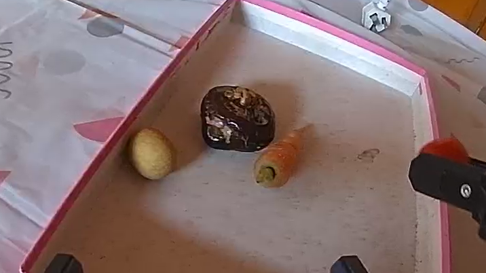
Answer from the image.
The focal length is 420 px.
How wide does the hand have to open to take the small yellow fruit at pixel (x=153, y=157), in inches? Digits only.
1.0
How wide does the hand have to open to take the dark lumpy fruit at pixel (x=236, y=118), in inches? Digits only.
1.7
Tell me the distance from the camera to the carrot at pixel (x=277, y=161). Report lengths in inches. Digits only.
8.8
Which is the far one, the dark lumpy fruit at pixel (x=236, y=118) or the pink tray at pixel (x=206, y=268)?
dark lumpy fruit
